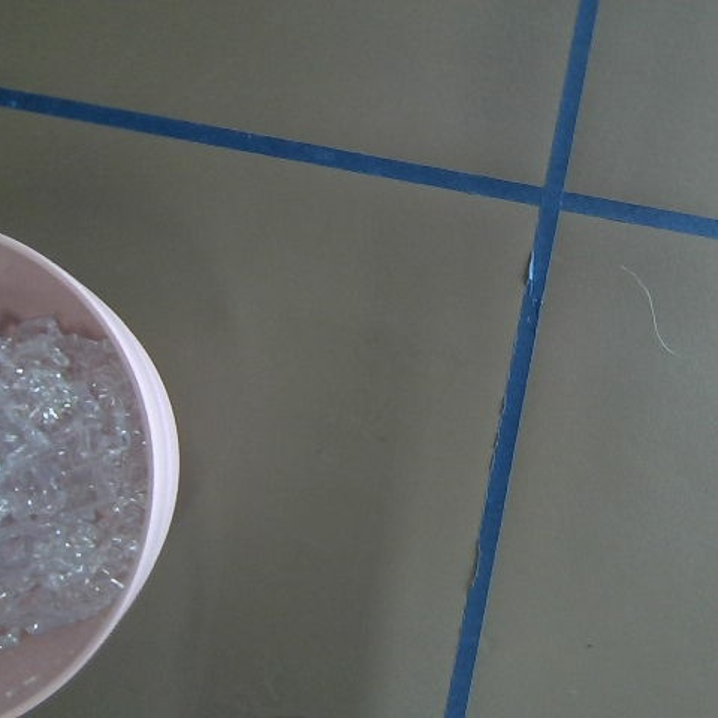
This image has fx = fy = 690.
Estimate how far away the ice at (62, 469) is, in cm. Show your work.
Actual span ≈ 13.2 cm
Edges: (62, 334), (62, 626)
Apparent span = 626 − 334 = 292 px
Depth = focal length × actual span / apparent span = 690 × 13.2 / 292 = 31.2 cm
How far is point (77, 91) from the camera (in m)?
0.366
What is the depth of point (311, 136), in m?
0.363
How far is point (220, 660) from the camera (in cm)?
35.0
